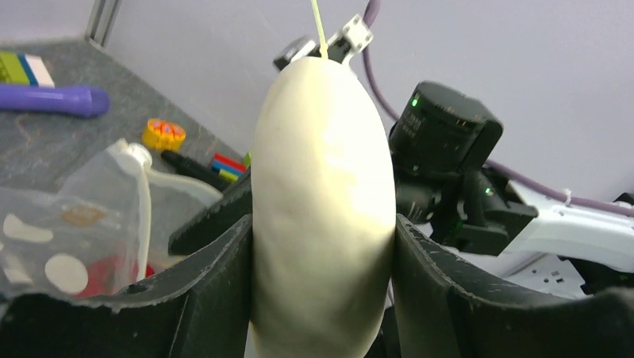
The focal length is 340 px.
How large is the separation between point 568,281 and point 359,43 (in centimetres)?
38.1

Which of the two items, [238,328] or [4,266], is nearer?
[238,328]

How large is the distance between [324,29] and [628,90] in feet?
1.691

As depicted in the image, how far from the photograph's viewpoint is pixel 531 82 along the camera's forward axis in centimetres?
56.8

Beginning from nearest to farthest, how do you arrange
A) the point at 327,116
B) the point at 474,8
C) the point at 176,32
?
the point at 327,116, the point at 474,8, the point at 176,32

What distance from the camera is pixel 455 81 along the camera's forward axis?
0.597 m

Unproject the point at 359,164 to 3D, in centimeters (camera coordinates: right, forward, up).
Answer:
(1.3, 10.6, 0.5)

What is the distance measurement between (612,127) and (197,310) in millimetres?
732

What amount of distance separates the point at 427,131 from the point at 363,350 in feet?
0.534

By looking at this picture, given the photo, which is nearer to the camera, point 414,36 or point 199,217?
point 199,217

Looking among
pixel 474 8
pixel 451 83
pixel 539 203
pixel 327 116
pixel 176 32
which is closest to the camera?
pixel 327 116

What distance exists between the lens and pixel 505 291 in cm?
6.8

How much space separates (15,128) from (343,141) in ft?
1.800

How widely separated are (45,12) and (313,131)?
2.420 ft

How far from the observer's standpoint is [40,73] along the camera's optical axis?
20.20 inches

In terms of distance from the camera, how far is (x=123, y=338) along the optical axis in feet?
0.168

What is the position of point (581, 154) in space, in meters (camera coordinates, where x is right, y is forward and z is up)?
(0.476, 0.595, 0.044)

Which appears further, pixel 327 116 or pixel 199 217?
pixel 199 217

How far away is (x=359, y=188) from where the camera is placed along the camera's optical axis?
0.346 ft

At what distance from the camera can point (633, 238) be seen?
324 mm

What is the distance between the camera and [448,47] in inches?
22.75

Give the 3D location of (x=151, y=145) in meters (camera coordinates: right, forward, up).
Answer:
(-0.277, 0.585, 0.057)

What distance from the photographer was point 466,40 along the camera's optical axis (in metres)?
0.566
